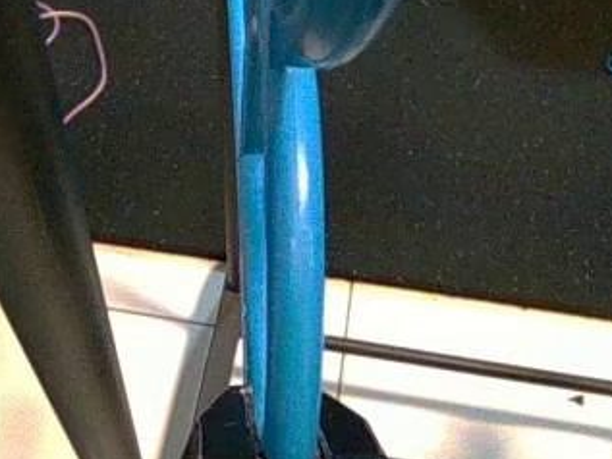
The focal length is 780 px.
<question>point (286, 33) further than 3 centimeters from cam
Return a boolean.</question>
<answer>true</answer>
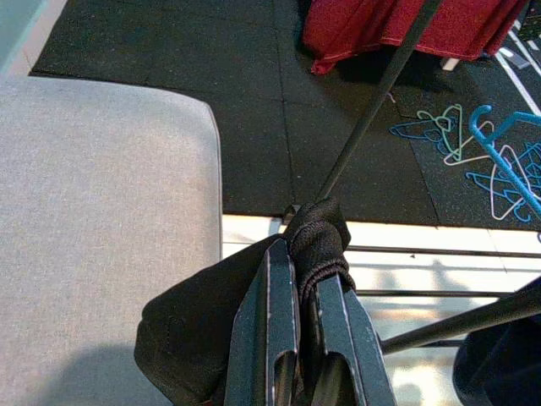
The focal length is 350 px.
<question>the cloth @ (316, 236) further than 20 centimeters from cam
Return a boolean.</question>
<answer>false</answer>
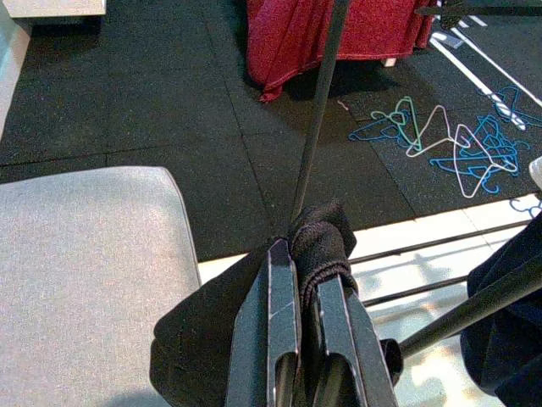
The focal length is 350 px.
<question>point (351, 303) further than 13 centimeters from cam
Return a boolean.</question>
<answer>false</answer>
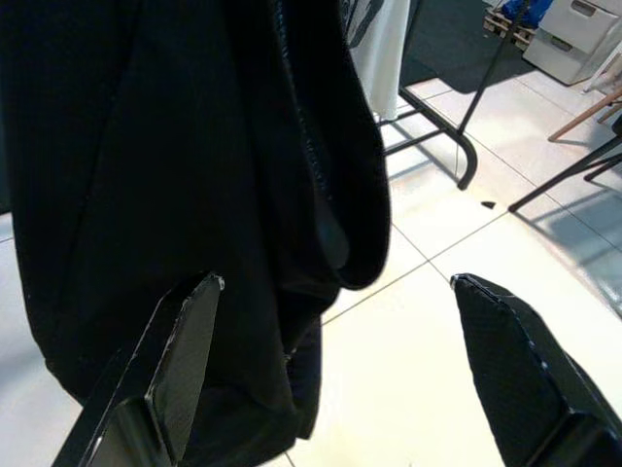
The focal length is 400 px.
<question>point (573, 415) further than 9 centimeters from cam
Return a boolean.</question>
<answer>false</answer>
